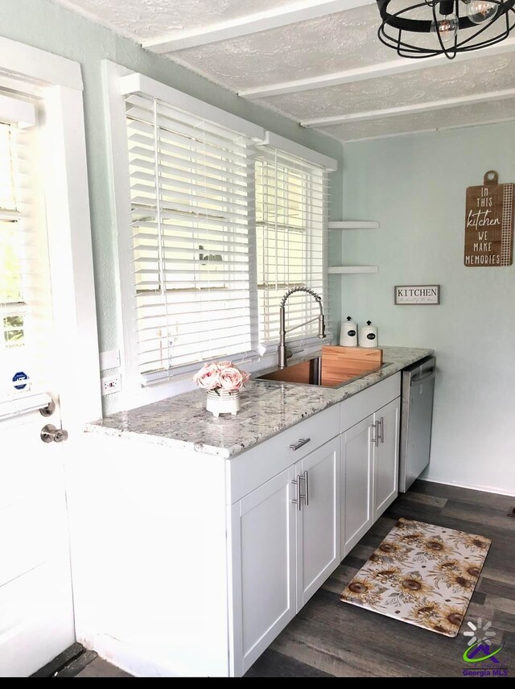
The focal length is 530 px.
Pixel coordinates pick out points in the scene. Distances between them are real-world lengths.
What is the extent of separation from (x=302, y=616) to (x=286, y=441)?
2.88 feet

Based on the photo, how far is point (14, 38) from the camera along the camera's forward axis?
167cm

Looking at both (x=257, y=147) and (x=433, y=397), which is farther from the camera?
(x=433, y=397)

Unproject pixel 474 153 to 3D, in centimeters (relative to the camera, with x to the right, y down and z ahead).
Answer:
(140, -123, 344)

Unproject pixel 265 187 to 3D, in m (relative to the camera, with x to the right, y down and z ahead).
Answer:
(0.05, -0.88, 2.99)

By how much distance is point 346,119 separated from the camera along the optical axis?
3.21 m

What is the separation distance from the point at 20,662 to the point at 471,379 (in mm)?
2981

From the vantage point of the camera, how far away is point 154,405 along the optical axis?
7.30 feet

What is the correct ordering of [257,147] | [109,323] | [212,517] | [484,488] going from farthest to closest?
[484,488] > [257,147] > [109,323] > [212,517]

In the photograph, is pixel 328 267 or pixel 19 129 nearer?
pixel 19 129

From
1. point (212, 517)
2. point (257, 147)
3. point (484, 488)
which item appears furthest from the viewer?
point (484, 488)

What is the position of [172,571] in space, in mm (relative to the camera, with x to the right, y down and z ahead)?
(-291, 780, 1828)

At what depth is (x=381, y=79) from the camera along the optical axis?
2586mm

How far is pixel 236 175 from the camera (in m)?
2.68

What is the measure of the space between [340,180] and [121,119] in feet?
7.14

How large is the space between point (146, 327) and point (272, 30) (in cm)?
125

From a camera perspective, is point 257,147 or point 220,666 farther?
point 257,147

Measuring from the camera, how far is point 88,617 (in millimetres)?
2043

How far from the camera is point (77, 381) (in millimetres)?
1932

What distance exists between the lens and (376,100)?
290cm

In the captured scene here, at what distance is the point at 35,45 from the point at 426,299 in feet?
9.12

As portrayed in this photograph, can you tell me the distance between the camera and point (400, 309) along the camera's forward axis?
379 cm

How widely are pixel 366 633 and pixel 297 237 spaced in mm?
2218
